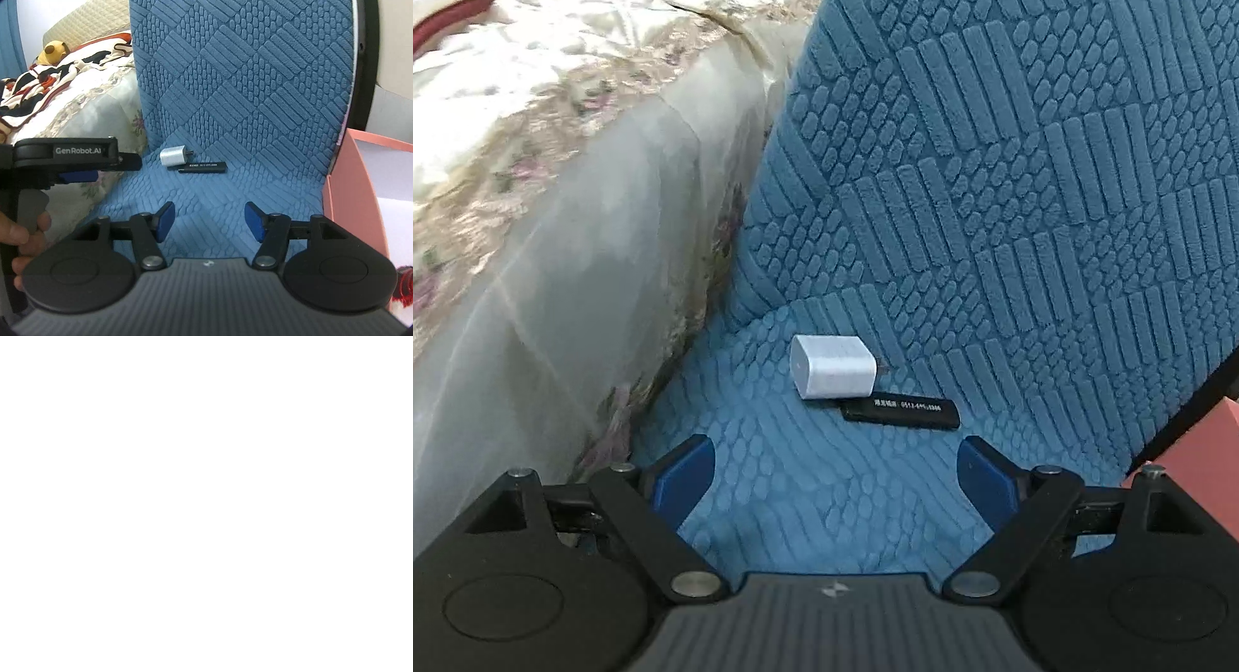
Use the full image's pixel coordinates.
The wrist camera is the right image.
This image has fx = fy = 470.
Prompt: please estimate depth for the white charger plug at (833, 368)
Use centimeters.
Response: 27.1 cm

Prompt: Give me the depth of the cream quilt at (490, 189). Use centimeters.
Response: 10.6 cm

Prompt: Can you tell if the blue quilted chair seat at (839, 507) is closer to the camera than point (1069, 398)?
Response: Yes

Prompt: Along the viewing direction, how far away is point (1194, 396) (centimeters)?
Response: 28.5 cm

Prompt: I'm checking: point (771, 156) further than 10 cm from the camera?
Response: Yes

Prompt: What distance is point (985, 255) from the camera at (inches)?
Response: 10.6 in

